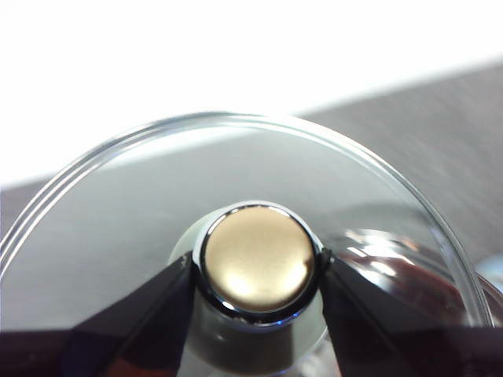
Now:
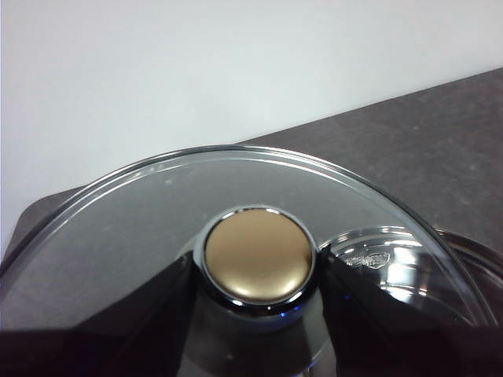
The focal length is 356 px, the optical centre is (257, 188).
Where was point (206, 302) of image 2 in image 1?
moved
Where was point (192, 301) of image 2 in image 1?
on the gripper
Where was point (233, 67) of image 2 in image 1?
[201, 56]
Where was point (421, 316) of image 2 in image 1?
on the gripper
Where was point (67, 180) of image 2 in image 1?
[15, 172]
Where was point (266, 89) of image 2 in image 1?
[236, 81]
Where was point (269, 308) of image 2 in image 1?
moved
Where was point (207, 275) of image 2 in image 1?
moved
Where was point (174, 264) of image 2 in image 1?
on the gripper
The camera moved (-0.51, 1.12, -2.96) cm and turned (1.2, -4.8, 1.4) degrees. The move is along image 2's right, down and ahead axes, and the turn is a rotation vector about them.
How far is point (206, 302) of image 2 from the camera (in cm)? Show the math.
Same point in image 1: it moved, so can't triangulate
Depth ≈ 11.9 cm
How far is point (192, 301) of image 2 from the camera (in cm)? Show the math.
Same point in image 1: it moves with the camera, so can't triangulate
Depth ≈ 11.9 cm
